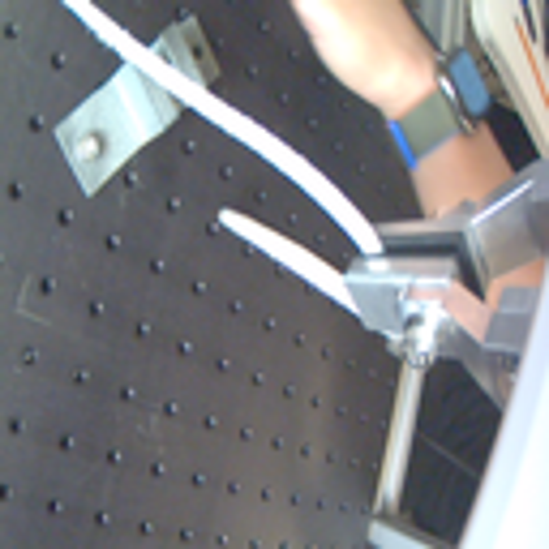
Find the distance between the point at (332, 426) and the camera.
around 298 mm

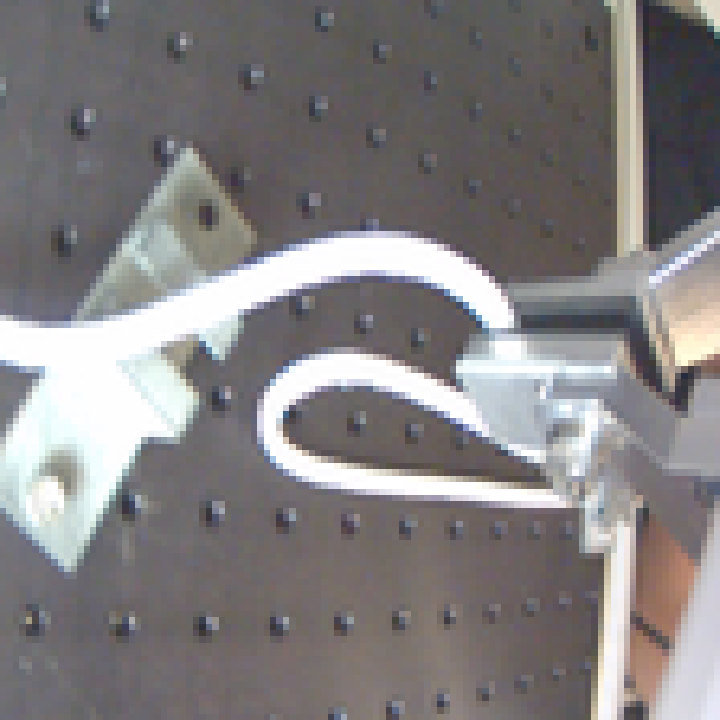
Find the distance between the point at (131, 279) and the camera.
around 170 mm

